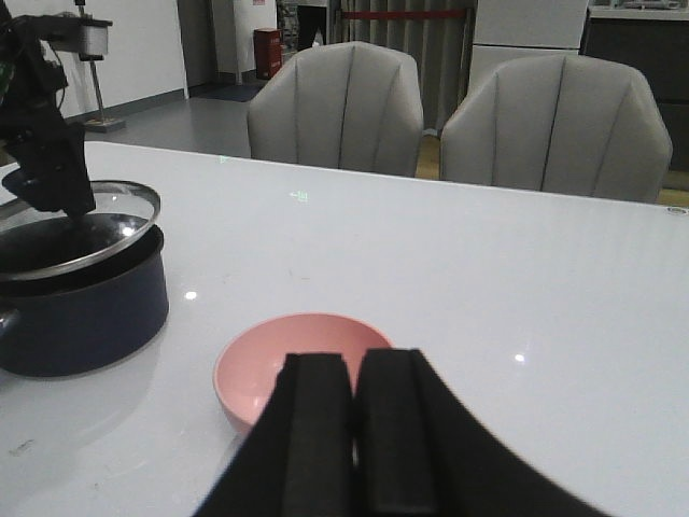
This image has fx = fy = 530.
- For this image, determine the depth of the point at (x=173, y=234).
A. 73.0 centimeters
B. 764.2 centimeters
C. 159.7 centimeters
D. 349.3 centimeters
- A. 73.0 centimeters
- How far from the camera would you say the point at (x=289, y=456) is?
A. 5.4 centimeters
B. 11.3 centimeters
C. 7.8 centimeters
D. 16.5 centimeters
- C. 7.8 centimeters
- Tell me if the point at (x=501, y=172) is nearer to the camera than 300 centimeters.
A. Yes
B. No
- A. Yes
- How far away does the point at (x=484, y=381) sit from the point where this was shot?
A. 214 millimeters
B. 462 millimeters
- B. 462 millimeters
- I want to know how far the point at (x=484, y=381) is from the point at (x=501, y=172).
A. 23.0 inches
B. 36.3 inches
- B. 36.3 inches
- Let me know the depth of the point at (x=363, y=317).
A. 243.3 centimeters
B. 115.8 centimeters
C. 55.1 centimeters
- C. 55.1 centimeters
